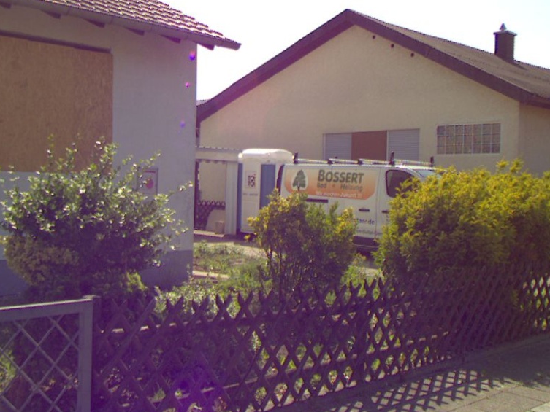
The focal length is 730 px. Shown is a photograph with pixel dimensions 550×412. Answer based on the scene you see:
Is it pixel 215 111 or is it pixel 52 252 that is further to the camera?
pixel 215 111

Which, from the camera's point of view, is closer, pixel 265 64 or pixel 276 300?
pixel 276 300

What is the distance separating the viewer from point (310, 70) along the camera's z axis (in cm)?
2341

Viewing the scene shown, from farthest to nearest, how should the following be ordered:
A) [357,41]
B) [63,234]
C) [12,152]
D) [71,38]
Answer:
[357,41]
[71,38]
[12,152]
[63,234]

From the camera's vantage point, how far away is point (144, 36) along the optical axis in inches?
390

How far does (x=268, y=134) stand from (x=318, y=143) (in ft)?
7.08

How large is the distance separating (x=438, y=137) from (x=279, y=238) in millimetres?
13266

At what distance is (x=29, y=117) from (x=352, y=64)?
1505cm

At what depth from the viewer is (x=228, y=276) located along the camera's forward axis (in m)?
10.0

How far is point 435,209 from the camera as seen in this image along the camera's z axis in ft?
25.6

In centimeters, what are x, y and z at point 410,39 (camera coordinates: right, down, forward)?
(363, -438, 2043)

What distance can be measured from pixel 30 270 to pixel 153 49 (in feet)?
19.2

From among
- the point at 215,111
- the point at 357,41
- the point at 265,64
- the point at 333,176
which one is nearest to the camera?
the point at 333,176

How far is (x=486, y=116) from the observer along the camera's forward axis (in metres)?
20.2

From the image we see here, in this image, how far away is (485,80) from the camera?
19617 mm

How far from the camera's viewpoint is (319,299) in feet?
29.5

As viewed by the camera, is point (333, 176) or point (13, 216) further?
point (333, 176)

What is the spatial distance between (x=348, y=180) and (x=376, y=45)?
7.52 meters

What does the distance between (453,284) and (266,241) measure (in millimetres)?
2102

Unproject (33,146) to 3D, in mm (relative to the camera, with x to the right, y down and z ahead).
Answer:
(-2977, -711, 8625)

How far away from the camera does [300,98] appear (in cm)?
2363

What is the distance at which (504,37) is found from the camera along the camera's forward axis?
27718 mm

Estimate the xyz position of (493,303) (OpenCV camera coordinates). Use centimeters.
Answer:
(209, 91, 747)
